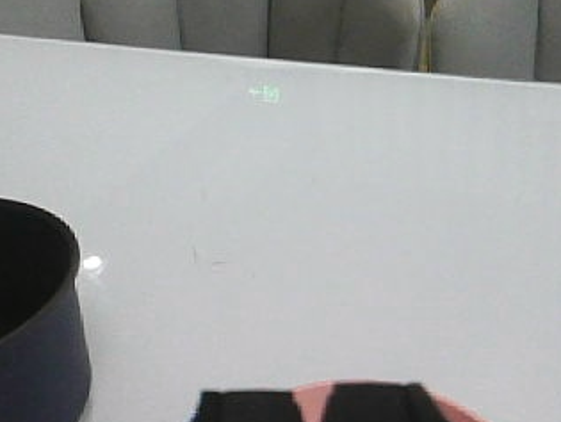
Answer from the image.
camera to pixel (383, 155) distance pls 28.8 inches
Camera-wise, pixel (344, 278) or pixel (317, 421), which is closer? Pixel (317, 421)
How far is pixel (344, 278) to pixel (383, 155)? 7.4 inches
Distance from pixel (476, 70) to pixel (150, 230)? 23.2 inches
Need depth of pixel (89, 127) from the camera. 32.1 inches
